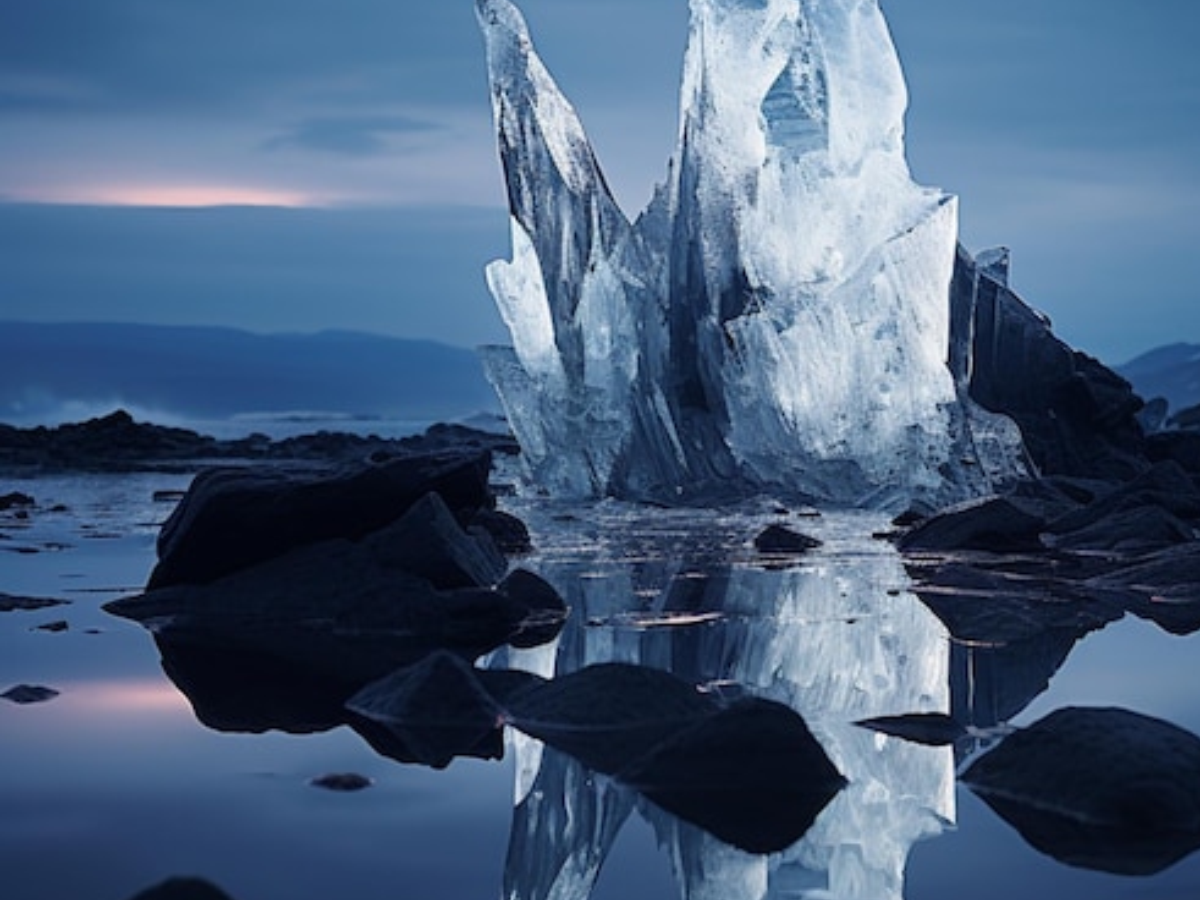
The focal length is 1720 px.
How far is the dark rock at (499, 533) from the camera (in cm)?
838.3
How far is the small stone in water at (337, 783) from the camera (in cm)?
324.7
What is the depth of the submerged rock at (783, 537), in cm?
818.8
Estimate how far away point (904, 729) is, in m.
3.814
